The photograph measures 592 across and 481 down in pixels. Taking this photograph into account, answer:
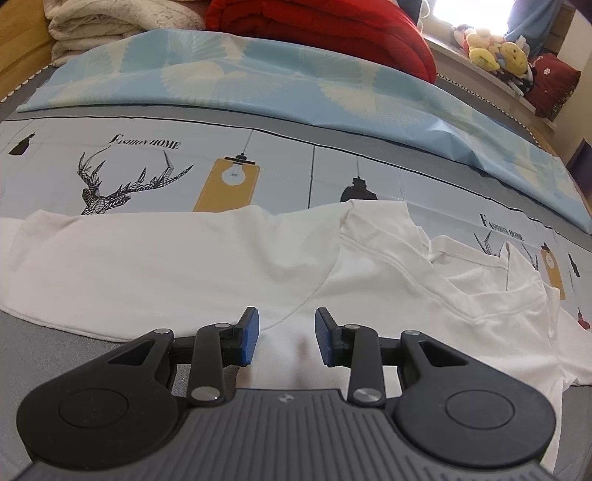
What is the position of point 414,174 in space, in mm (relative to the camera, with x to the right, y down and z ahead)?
(209, -123, 415)

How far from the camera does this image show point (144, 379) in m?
0.061

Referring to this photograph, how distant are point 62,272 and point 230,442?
0.292 meters

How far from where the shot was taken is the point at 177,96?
405 millimetres

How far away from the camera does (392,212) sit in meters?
0.345

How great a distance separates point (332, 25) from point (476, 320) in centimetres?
60.4

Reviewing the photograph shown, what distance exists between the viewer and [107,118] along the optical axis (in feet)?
1.233

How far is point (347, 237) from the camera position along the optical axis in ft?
1.029

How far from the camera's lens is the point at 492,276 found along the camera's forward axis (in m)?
0.322

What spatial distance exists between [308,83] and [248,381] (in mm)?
504

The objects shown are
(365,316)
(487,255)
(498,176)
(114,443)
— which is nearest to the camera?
(114,443)

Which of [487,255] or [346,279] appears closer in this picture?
[346,279]

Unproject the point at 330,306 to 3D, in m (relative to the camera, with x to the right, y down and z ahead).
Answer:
(0.040, 0.056, 0.262)

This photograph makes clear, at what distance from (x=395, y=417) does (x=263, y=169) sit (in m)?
0.337

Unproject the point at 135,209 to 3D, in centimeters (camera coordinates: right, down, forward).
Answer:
(-17.7, -4.4, 28.3)

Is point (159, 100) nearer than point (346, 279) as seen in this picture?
No

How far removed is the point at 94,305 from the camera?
0.705ft

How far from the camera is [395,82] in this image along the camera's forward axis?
1.664 ft

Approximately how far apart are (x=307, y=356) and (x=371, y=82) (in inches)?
22.07

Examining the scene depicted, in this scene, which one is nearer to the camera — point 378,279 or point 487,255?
point 378,279

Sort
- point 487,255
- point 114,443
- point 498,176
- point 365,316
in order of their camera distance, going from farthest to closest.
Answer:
point 498,176
point 487,255
point 365,316
point 114,443

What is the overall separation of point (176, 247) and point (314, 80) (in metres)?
0.423

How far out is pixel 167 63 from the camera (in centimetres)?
44.9
